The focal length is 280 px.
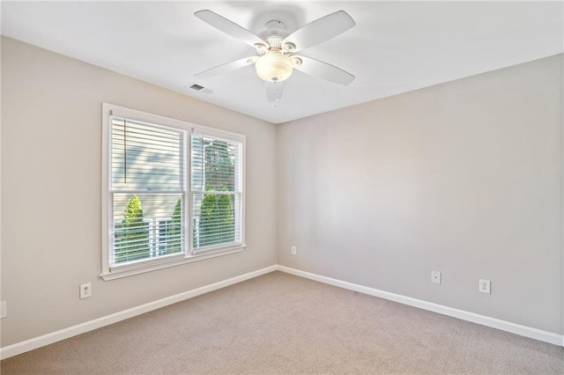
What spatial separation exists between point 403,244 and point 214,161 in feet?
8.29

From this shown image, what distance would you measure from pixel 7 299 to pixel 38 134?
1.29 m

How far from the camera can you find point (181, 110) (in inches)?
127

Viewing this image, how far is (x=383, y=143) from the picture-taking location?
332 cm

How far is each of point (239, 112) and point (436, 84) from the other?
8.02 ft

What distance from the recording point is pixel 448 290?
9.29 feet

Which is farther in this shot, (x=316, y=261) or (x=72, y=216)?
(x=316, y=261)

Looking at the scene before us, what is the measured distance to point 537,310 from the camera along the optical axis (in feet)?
7.79

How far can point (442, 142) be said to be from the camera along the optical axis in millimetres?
2875

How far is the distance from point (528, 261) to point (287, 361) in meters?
2.24

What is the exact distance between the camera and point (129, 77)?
2.78 m

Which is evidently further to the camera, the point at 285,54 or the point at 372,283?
the point at 372,283

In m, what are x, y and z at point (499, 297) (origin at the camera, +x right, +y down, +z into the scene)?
(2.01, 1.02, 2.54)

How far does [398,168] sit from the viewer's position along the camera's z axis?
320 centimetres

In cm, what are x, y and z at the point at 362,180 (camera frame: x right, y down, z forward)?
(103, -8, 350)

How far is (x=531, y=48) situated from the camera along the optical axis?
2.20 m

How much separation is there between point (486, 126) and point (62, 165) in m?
3.86

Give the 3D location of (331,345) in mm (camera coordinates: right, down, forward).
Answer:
(412, 1311, 2279)

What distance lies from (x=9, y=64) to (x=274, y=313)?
311 cm

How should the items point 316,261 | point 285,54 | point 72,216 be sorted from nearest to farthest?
point 285,54
point 72,216
point 316,261

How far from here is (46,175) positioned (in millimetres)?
2266

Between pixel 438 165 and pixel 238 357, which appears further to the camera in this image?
pixel 438 165

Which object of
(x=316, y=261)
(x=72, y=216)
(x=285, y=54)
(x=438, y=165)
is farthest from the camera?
(x=316, y=261)
